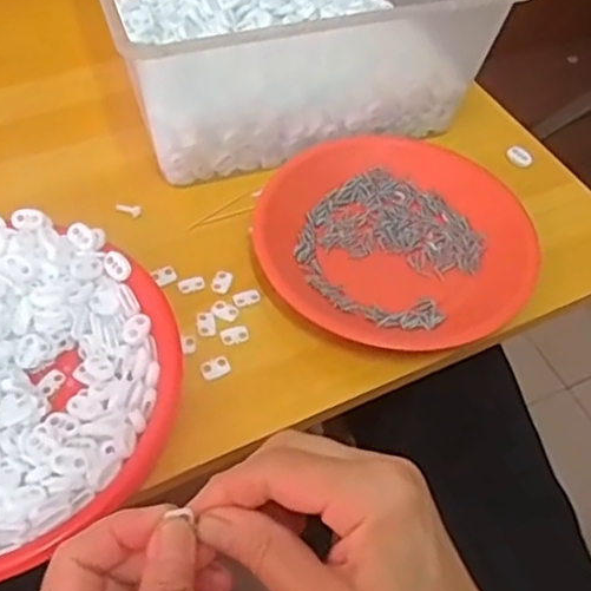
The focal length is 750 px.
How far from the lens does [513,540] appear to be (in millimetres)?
526

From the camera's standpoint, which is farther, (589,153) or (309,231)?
(589,153)

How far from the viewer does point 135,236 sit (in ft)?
1.82

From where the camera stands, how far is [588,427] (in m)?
1.04

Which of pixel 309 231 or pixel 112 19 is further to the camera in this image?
pixel 309 231

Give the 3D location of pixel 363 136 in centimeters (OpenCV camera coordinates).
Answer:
(5.3, -12.3, 57.7)

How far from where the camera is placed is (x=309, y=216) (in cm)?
56.2

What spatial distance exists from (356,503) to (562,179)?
0.41 metres

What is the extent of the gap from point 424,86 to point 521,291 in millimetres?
183

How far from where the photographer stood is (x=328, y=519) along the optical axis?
0.28 metres

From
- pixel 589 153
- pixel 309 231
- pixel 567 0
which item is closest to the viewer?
pixel 309 231

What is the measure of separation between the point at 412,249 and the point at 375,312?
2.54 inches

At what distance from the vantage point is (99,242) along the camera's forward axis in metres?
0.49

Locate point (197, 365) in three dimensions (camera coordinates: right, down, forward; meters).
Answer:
(-0.063, 0.044, 0.482)

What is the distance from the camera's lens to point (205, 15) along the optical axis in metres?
0.64

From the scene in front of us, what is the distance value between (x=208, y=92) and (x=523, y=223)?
0.829ft

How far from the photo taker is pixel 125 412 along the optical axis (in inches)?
17.43

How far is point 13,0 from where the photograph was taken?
65.3 cm

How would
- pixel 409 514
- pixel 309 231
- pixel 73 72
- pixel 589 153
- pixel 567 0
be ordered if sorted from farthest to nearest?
1. pixel 589 153
2. pixel 567 0
3. pixel 73 72
4. pixel 309 231
5. pixel 409 514

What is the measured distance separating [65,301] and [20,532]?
5.64 inches

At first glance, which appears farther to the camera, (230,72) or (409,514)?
(230,72)

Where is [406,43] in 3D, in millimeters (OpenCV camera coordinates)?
(87, -198, 582)

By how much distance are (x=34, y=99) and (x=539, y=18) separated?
30.48 inches
